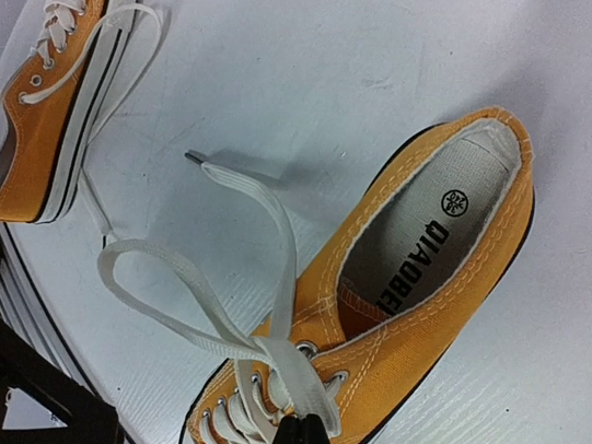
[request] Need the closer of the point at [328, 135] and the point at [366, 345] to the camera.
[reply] The point at [366, 345]
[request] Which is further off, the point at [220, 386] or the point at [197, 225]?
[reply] The point at [197, 225]
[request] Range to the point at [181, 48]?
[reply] 233 millimetres
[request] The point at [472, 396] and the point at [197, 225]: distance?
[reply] 182 millimetres
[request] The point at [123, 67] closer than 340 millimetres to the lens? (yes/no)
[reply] Yes
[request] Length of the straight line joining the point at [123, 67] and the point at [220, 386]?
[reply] 241 millimetres
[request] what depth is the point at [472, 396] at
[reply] 158 millimetres
